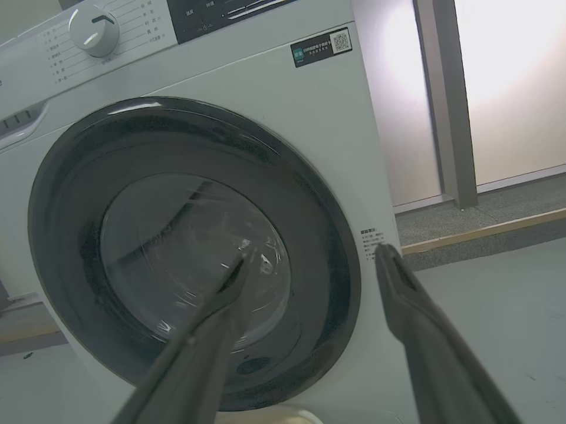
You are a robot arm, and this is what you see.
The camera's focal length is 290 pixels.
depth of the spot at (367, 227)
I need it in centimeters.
Around 37.2 centimeters
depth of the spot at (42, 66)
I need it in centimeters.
Around 40.8 centimeters
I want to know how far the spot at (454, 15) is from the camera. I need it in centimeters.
Around 95.6 centimeters
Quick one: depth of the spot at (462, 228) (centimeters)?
Around 98.3 centimeters
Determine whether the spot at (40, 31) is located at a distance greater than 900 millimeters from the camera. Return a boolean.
False
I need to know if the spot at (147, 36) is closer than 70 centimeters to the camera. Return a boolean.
True
